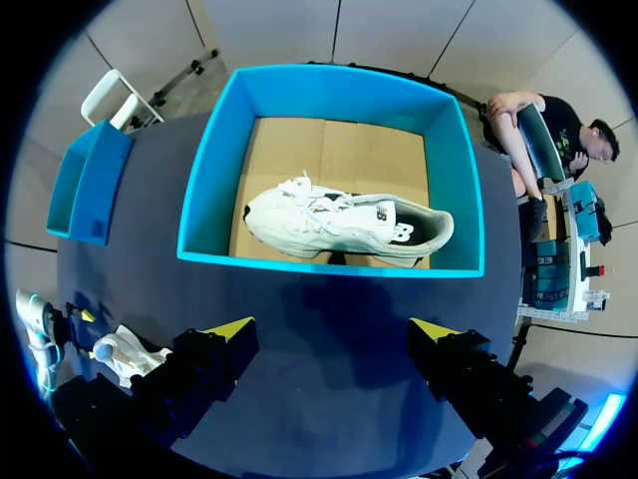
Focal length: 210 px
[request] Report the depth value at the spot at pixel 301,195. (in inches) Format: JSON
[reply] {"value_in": 10.0}
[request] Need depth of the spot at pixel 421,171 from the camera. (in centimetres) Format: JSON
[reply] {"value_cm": 37.2}
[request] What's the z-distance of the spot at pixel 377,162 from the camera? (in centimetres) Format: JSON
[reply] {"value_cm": 36.5}
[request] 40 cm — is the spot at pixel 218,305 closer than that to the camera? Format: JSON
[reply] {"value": true}
